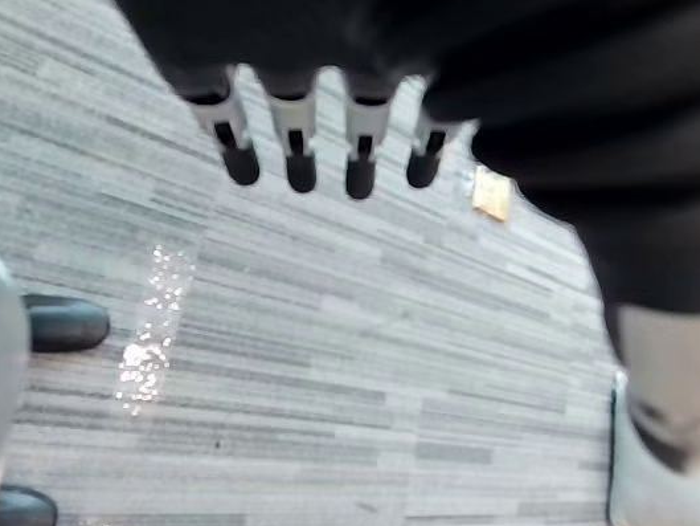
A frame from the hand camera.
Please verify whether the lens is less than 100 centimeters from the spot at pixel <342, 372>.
yes
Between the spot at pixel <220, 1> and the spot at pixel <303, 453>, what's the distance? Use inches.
26 inches
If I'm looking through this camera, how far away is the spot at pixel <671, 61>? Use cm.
12 centimeters
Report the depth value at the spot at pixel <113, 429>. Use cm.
52 centimeters
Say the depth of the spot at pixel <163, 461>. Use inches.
22 inches
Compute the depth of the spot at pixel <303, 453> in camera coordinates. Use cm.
66 centimeters
